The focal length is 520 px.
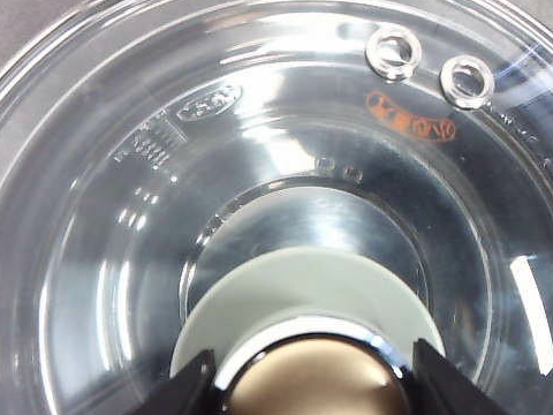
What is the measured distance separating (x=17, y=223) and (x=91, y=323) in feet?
0.222

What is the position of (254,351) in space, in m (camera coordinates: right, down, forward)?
(-0.005, 0.029, 0.106)

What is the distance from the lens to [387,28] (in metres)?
0.173

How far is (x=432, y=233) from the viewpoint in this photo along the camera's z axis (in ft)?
0.896

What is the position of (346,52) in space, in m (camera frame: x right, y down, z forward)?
(0.025, -0.054, 0.185)

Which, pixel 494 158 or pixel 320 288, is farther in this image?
pixel 494 158

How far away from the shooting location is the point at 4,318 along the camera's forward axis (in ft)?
0.621

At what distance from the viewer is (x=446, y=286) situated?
0.273 meters

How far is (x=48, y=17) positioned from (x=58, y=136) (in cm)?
18.6

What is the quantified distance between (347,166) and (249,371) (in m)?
0.178

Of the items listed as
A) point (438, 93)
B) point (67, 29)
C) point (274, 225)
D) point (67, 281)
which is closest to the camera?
point (67, 29)

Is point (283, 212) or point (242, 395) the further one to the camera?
point (283, 212)

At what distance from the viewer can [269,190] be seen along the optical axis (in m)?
0.282

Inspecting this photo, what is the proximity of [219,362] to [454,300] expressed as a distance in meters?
0.188

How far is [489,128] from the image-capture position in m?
0.188

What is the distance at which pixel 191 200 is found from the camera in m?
0.269

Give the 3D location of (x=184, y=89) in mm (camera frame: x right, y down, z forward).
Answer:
(-34, -44, 203)

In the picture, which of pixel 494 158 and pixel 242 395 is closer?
pixel 242 395

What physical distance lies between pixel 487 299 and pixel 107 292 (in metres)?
0.185

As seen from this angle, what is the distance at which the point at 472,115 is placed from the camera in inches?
7.30

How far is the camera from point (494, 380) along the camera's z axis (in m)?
0.237

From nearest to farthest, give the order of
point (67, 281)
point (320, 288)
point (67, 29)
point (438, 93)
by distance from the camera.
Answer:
1. point (320, 288)
2. point (67, 29)
3. point (438, 93)
4. point (67, 281)
